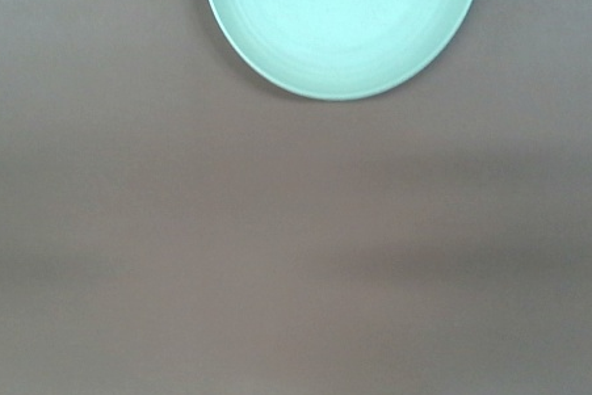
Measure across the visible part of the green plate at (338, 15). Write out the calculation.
Actual size ≈ 20.5 cm
Opposite edges: (214, 15), (465, 15)
Apparent size = 465 - 214 = 251 px
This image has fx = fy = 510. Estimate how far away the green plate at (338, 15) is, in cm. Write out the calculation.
Depth = focal length × actual size / apparent size = 510 × 20.5 / 251 = 41.7 cm
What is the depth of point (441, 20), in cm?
42.0
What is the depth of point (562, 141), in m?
0.47
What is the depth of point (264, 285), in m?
0.53
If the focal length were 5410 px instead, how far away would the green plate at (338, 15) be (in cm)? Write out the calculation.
Depth = focal length × actual size / apparent size = 5410 × 20.5 / 251 = 441.9 cm
